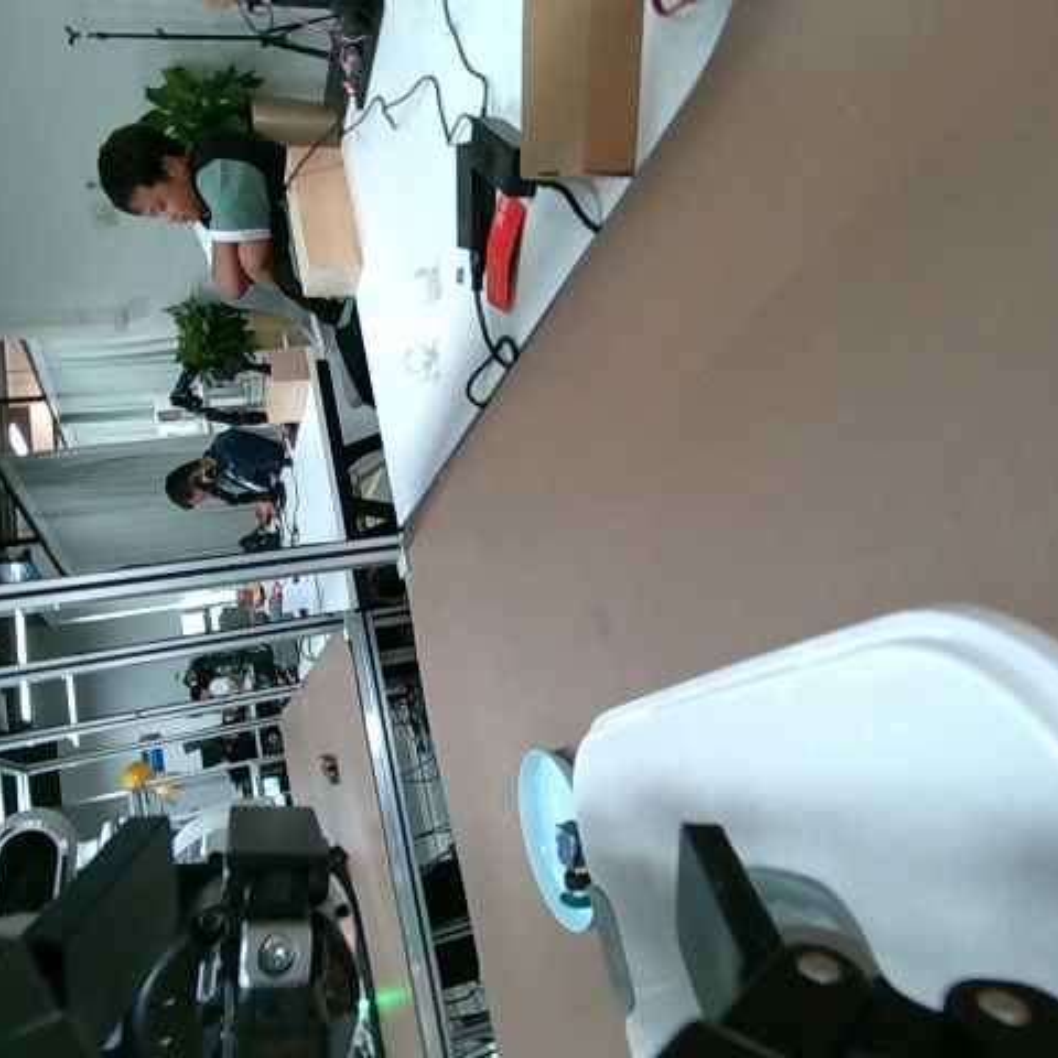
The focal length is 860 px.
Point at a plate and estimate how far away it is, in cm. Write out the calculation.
Position in the image: (545, 776)
Edge pixels: (539, 749), (564, 926)
Span in pixels = sqrt((564 - 539)**2 + (926 - 749)**2) = 179 px
Real span ~ 18.3 cm
Distance = focal length * real span / span in pixels = 860 * 18.3 / 179 = 87.9 cm
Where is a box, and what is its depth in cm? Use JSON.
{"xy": [580, 42], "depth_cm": 59.3}
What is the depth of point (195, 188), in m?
2.160
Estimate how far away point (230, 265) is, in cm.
229.0
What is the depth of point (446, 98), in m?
0.972
